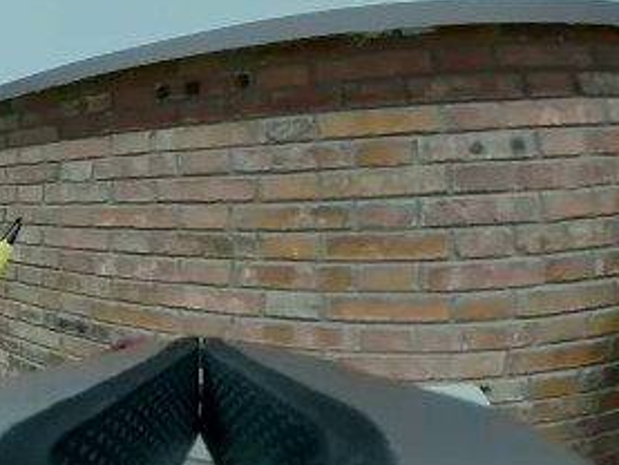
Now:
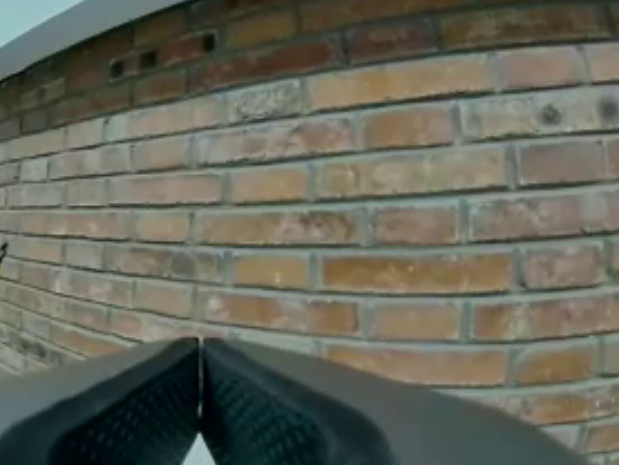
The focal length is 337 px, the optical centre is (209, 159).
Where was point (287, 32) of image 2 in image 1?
[303, 80]
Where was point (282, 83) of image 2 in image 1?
[300, 117]
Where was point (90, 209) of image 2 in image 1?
[138, 204]
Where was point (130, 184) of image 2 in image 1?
[176, 185]
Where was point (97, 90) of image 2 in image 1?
[143, 108]
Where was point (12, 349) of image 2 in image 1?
[46, 330]
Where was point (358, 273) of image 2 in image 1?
[350, 247]
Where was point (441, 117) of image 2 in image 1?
[405, 146]
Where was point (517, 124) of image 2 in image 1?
[454, 152]
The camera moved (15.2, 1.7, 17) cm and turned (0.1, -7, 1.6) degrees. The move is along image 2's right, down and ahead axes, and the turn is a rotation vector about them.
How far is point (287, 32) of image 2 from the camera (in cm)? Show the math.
Same point in image 1: (303, 80)
Lens distortion: too large to triangulate
Estimated depth: about 45.2 cm
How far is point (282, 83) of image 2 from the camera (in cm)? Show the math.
Same point in image 1: (300, 117)
Lens distortion: small
Without the rotation = (300, 117) rotated by (-0.1, 7, -1.6) degrees = (345, 113)
Shift in x = 345 - 282 = 63 px
Pixels from centre = 345 - 209 = 136 px
Depth = (focal length * move right - pixels from centre * move ahead) / shift = (337 * 15.2 - 136 * 17) / 63 = (5122.4 - 2312) / 63 = 2810.4 / 63 = 44.6 cm
